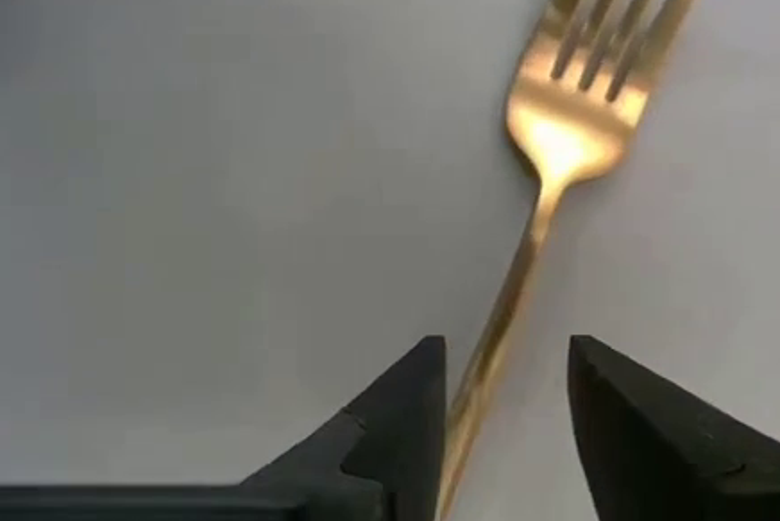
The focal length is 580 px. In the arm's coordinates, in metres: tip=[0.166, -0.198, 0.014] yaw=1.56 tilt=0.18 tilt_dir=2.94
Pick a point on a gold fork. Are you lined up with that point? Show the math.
Gold fork: pixel (562, 119)
Spot straight below the gripper: (512, 337)
Offset right in the image ~ 0.009 m
Offset up in the image ~ 0.046 m
Image right, in the arm's axes = (cos(yaw), sin(yaw)) = (cos(1.56), sin(1.56)) = (0.011, 1.000)
Image up, in the arm's axes = (-sin(yaw), cos(yaw)) = (-1.000, 0.011)
Move = offset right * image right + offset up * image up = 0.009 * (0.011, 1.000) + 0.046 * (-1.000, 0.011) = (-0.046, 0.010) m
Goal = tip + move = (0.166, -0.198) + (-0.046, 0.010) = (0.120, -0.188) m
Distance to move = sqrt((-0.046)**2 + 0.010**2) = 0.047 m
Lined up (within 0.02 m)? 0.047 >= 0.02, so no
